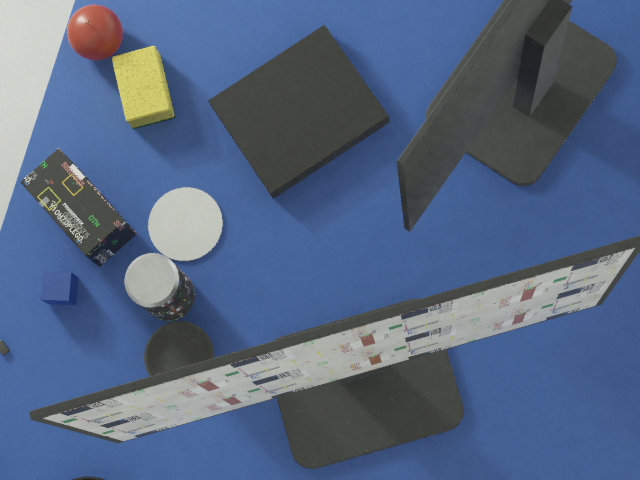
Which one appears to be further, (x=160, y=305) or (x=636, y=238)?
(x=160, y=305)

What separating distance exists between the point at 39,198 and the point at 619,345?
2.441 ft

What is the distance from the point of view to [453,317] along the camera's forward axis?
4.543 feet

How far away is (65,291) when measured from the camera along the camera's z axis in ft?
5.835

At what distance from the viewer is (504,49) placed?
149.1 centimetres

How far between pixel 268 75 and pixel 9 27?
1054 millimetres

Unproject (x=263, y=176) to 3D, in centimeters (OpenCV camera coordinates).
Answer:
(-7.2, -8.1, 179.5)

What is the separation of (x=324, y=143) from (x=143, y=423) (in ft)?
1.539

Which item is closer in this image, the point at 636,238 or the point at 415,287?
the point at 636,238

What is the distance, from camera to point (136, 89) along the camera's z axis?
5.976ft

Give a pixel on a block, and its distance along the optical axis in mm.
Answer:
(59, 288), 1780 mm

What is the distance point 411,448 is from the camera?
1.740 metres

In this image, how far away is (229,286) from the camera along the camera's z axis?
1.800m

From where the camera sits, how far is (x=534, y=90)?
169.3 cm

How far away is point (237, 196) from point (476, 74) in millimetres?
487

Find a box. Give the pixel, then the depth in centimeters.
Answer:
(299, 111), 180.8 centimeters

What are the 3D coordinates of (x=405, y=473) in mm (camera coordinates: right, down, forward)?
(105, 287, 1734)

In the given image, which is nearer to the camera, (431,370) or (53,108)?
(431,370)

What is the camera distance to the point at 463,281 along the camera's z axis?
5.827 feet
